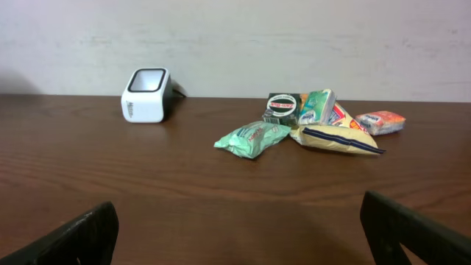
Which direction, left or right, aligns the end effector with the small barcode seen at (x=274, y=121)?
For the small barcode seen at (x=274, y=121), it's right.
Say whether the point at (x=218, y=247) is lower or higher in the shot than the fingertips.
In the shot, the point at (x=218, y=247) appears lower than the fingertips.
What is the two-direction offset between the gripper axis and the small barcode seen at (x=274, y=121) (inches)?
The in-plane displacement from the gripper axis to the small barcode seen at (x=274, y=121) amounts to 2.9 in to the right and 3.7 in down.
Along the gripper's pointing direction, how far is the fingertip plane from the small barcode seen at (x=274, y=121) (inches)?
It's 13.3 in.
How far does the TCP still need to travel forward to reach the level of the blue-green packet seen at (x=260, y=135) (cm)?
Still 30.1 cm.
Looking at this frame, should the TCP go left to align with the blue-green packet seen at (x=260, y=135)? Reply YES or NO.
NO
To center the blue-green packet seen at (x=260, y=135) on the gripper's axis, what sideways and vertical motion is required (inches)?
Go 1.8 in to the right and 4.1 in down.
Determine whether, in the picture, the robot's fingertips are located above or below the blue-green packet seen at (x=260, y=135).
In the picture, the robot's fingertips are below the blue-green packet seen at (x=260, y=135).
